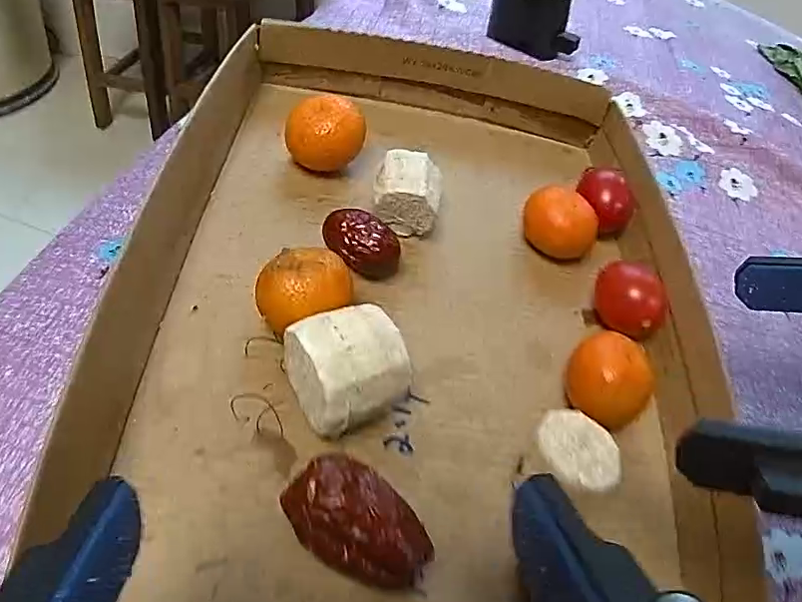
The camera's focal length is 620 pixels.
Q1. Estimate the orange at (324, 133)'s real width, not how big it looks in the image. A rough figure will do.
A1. 0.04 m.

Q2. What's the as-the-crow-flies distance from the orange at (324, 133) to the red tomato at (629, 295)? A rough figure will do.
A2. 0.14 m.

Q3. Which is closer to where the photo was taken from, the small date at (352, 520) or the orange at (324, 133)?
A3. The small date.

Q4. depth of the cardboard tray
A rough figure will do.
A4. 0.16 m.

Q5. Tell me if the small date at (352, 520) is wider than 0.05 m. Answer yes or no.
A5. No.

